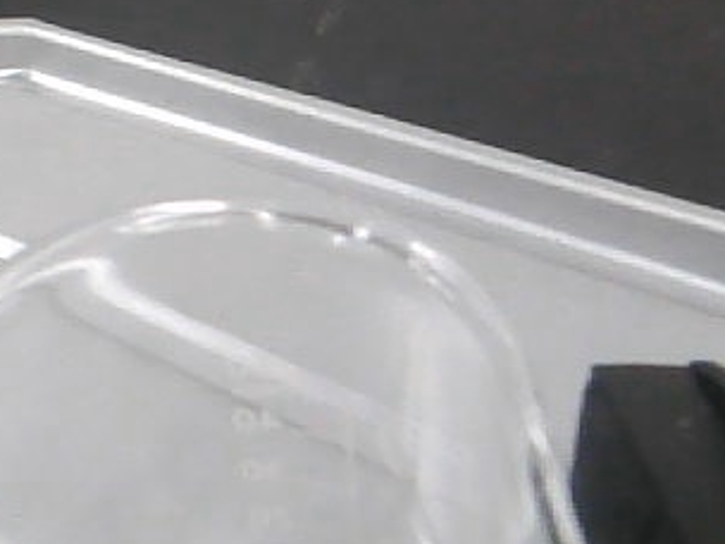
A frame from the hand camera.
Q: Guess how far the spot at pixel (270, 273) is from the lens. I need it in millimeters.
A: 185 mm
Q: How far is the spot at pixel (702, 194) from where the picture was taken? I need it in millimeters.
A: 187 mm
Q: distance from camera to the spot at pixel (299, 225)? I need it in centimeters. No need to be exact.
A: 18 cm
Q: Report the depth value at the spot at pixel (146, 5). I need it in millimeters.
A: 234 mm
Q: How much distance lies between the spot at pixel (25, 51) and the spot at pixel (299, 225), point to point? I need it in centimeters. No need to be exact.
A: 7 cm
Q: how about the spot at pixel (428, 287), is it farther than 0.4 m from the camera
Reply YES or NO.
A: NO
